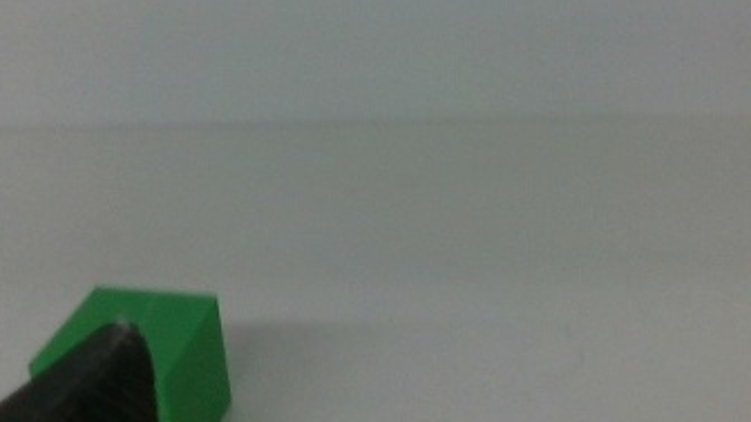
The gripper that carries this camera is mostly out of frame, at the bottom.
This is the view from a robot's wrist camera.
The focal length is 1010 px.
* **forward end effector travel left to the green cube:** 22.1 cm
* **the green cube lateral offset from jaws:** left by 9.2 cm
